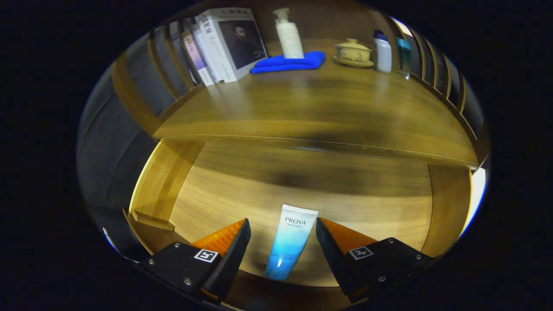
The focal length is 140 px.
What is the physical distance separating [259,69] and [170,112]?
218mm

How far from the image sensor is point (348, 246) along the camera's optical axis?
0.073 meters

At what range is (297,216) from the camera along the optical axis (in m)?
0.164

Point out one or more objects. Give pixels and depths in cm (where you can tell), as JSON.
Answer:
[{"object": "saucer", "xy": [355, 64]}, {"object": "folded blue cloth", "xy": [289, 62], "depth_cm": 20.9}, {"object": "countertop", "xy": [311, 107], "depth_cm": 12.5}, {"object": "wooden drawer", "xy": [225, 203], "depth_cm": 21.1}, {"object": "white pump bottle", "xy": [288, 35]}, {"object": "small white bottle", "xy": [382, 52]}]

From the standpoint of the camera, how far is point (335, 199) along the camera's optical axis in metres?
0.181

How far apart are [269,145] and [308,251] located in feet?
0.523

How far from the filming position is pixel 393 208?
146 millimetres

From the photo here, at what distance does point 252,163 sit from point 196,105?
165mm

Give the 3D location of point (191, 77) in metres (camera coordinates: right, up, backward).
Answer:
(-0.220, 0.239, -0.239)

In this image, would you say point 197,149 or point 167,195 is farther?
point 197,149

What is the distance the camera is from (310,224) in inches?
6.08

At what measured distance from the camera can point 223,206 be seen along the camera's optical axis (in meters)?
0.208

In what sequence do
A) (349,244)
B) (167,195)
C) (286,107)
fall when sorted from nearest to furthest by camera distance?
1. (349,244)
2. (286,107)
3. (167,195)

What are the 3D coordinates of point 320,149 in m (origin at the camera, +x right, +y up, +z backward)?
(0.031, 0.010, -0.104)

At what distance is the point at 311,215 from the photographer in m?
0.162

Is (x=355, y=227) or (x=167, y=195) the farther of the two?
(x=167, y=195)

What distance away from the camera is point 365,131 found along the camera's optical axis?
0.094 meters

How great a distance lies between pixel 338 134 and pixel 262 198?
0.155 meters
